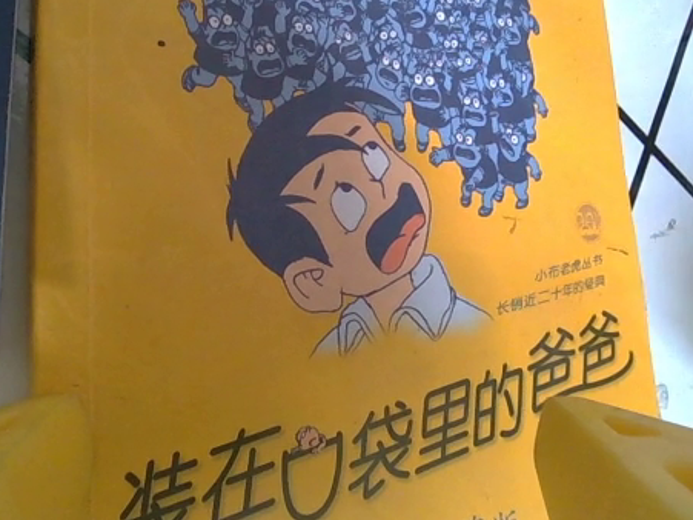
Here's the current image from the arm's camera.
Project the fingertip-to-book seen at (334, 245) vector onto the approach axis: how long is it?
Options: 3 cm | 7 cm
3 cm
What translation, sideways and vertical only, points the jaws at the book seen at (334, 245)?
0 cm right, 1 cm up
